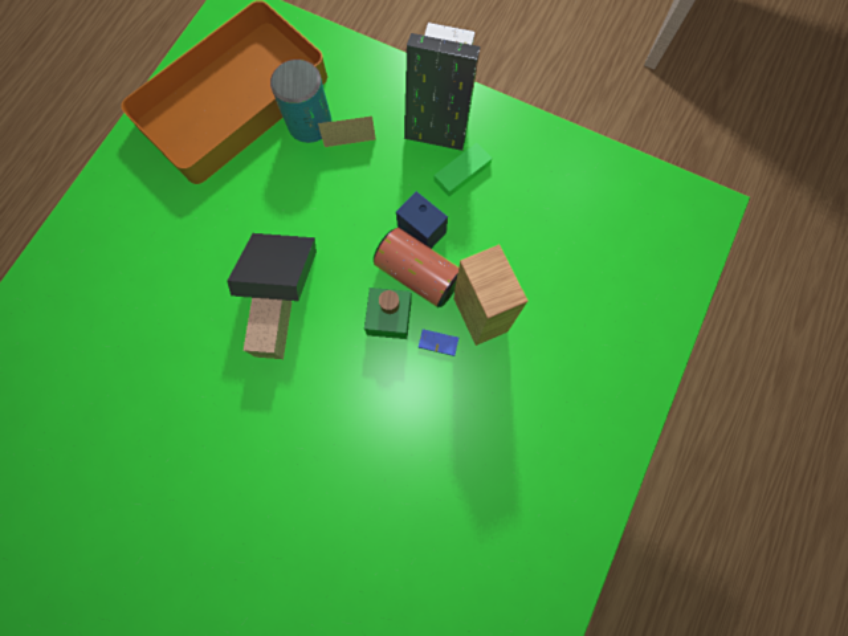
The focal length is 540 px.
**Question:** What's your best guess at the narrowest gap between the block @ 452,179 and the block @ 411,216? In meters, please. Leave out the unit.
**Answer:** 0.05

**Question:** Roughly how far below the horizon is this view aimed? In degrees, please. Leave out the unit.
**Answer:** 75

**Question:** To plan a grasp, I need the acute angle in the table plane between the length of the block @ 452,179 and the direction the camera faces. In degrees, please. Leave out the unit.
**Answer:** 50

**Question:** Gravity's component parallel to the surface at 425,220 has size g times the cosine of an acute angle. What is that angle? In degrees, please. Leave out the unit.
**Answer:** 90

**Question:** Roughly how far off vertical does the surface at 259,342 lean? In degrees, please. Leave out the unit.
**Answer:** 90

